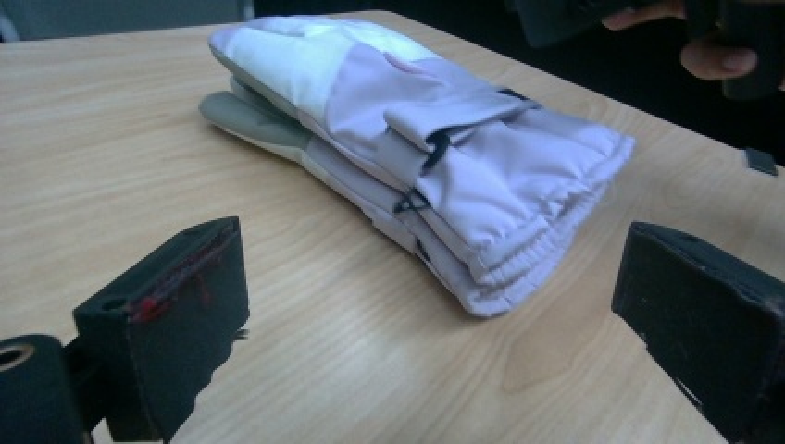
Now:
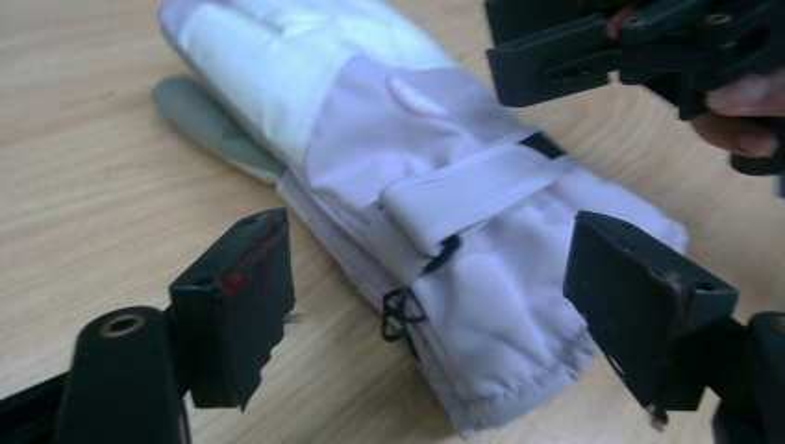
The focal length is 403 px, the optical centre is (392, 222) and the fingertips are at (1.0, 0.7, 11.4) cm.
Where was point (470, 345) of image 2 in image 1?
[465, 212]
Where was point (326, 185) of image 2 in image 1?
[343, 129]
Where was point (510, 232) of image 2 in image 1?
[490, 140]
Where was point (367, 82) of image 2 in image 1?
[370, 56]
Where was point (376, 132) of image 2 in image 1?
[382, 89]
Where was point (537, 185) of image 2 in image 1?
[508, 108]
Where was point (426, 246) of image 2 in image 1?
[421, 139]
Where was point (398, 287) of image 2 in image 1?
[406, 194]
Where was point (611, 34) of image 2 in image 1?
out of view
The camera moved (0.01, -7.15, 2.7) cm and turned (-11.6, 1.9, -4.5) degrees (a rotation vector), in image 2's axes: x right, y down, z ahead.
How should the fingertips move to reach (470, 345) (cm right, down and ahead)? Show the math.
Match in image 1: (465, 212)
Lens distortion: small
With the camera's turn undone = (465, 212) rotated by (11.6, -1.9, 4.5) degrees = (457, 135)
Disparity in y = 135 - 345 = -210 px
Pixels from centre = 135 - 222 = -87 px
Depth = (focal length * move down - pixels from centre * move ahead) / disparity = (403 * (-7.15) - (-87) * 2.7) / (-210) = (-2881.45 - (-234.9)) / (-210) = -2646.55 / (-210) = 12.6 cm
Right of the camera = (x - centre x) * depth / focal length = (470 - 392) * 12.6 / 403 = 2.4 cm
Down from the camera = (y - centre y) * depth / focal length = (345 - 222) * 12.6 / 403 = 3.8 cm
From the fingertips = (right, down, depth) - fingertips = (2.4, 3.8, 12.6) - (1.0, 0.7, 11.4) = (1.4, 3.1, 1.2) cm
Between the fingers? no
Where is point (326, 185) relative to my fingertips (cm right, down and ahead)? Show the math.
Match in image 1: (343, 129)
Lens distortion: small
With the camera's turn undone = (343, 129) rotated by (11.6, -1.9, 4.5) degrees = (337, 32)
Disparity in y = 32 - 185 = -153 px
Pixels from centre = 32 - 222 = -190 px
Depth = (focal length * move down - pixels from centre * move ahead) / disparity = (403 * (-7.15) - (-190) * 2.7) / (-153) = (-2881.45 - (-513)) / (-153) = -2368.45 / (-153) = 15.5 cm
Right of the camera = (x - centre x) * depth / focal length = (326 - 392) * 15.5 / 403 = -2.5 cm
Down from the camera = (y - centre y) * depth / focal length = (185 - 222) * 15.5 / 403 = -1.4 cm
From the fingertips = (right, down, depth) - fingertips = (-2.5, -1.4, 15.5) - (1.0, 0.7, 11.4) = (-3.5, -2.1, 4.1) cm
Between the fingers? no
